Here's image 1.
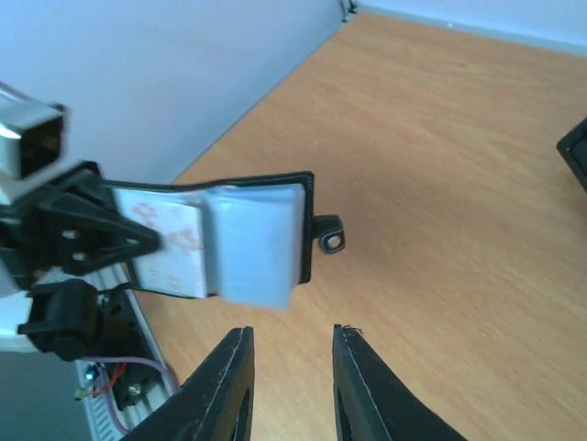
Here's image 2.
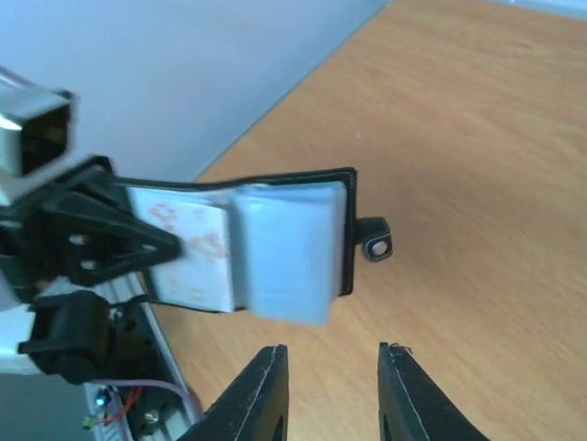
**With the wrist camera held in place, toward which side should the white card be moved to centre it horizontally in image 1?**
right

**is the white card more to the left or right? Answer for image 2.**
left

